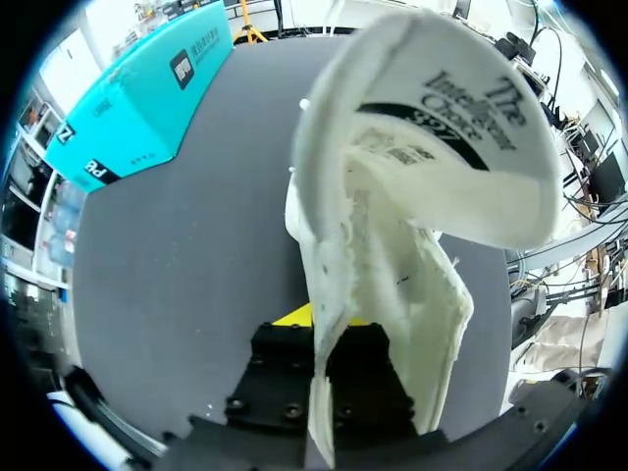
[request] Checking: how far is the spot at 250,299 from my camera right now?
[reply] Around 0.166 m.
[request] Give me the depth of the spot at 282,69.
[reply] Looks like 0.278 m.
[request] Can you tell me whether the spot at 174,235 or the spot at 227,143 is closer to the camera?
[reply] Looks like the spot at 174,235.
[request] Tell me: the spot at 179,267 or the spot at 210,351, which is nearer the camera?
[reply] The nearer one is the spot at 210,351.
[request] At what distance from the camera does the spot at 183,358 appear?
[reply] Around 0.143 m.
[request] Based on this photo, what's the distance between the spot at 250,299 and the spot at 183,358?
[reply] About 0.105 m apart.
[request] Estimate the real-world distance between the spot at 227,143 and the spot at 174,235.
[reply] The distance is about 0.126 m.
